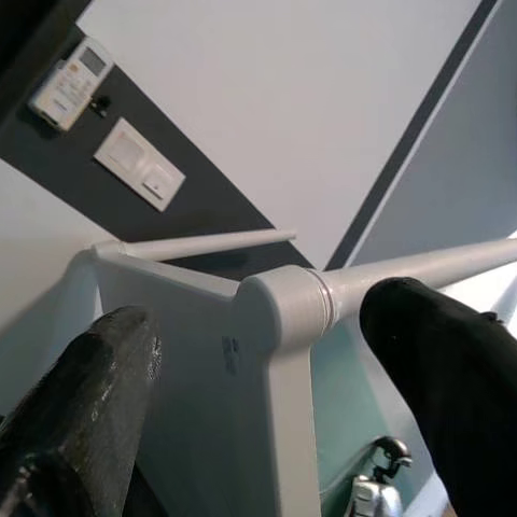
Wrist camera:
Query: How long would the remote control at (70, 81) be if I held it up to a ruler in cm?
Result: 12.4
Query: I'd like to know the width of the wall switch at (139, 163). Give it in cm.
Result: 7.3
